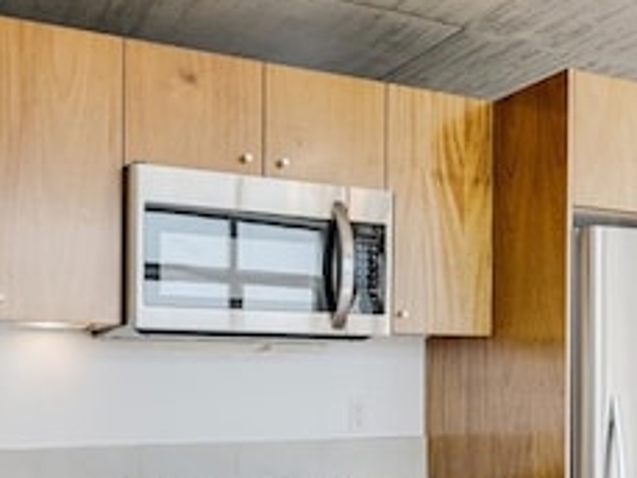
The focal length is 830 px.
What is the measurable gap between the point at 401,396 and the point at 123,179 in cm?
135

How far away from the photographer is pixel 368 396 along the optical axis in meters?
2.95

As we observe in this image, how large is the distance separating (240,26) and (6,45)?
1.08m

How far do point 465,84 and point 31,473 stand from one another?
2.46 metres

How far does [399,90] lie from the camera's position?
8.96 feet

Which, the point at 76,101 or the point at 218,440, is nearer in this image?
the point at 76,101

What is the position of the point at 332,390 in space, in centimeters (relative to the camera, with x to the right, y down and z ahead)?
(4, 54, 289)

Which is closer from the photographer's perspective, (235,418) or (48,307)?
(48,307)

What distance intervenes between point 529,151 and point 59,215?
144 cm

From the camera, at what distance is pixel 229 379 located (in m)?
2.70

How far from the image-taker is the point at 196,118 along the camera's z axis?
7.76 feet

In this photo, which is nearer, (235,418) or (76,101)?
(76,101)

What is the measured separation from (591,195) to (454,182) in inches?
16.2

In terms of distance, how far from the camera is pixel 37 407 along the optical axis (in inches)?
92.9

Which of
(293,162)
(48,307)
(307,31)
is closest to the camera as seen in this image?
(48,307)

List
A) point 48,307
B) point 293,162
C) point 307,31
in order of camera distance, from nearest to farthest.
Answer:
point 48,307 → point 293,162 → point 307,31

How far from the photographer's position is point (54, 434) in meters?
2.37

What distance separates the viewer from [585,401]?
2417 mm

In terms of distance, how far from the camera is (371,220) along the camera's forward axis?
2.54 m

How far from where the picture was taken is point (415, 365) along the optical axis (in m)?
3.06

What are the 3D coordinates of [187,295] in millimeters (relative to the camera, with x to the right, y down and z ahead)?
(-357, 159, 2220)

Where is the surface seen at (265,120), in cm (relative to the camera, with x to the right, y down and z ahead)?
(-16, -33, 247)

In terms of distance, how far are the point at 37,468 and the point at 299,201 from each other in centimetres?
109
